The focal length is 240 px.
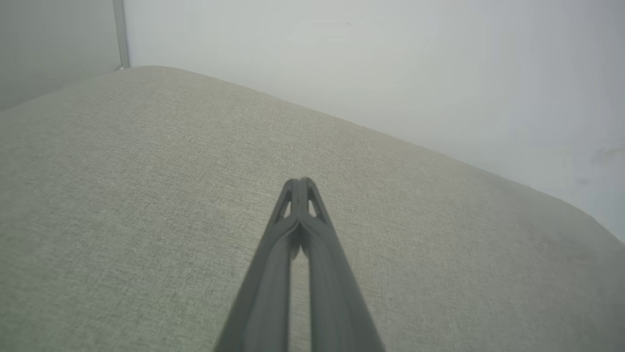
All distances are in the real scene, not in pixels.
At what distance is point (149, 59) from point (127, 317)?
29.11 inches

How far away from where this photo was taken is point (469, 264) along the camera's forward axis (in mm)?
261

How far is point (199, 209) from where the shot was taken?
0.710 feet

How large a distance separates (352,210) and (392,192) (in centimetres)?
8.0

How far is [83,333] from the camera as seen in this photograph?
0.135 m

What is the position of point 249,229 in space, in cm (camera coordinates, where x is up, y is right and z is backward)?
(-5.5, -5.7, -21.6)

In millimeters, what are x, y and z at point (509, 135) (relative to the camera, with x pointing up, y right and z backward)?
(94, 549, -651)

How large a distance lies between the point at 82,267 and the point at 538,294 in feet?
1.426

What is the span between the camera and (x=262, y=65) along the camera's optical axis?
0.636 metres

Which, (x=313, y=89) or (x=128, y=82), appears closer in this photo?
(x=128, y=82)

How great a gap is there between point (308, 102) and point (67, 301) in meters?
0.613

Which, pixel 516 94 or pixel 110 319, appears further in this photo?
pixel 516 94

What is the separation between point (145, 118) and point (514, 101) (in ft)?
2.634

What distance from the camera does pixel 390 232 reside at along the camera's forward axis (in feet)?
0.857

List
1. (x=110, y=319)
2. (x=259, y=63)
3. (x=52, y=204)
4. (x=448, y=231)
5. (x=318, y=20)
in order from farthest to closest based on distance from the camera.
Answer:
1. (x=259, y=63)
2. (x=318, y=20)
3. (x=448, y=231)
4. (x=52, y=204)
5. (x=110, y=319)

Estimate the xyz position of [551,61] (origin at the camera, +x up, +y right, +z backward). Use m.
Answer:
(0.254, 0.569, -0.538)

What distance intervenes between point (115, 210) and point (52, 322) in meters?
0.085

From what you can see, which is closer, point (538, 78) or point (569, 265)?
point (569, 265)

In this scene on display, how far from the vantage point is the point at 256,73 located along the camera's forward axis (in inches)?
25.67

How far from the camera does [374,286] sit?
0.210 metres

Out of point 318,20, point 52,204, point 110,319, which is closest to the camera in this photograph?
point 110,319

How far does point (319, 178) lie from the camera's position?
29.5cm

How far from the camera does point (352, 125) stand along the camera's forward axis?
48.3cm
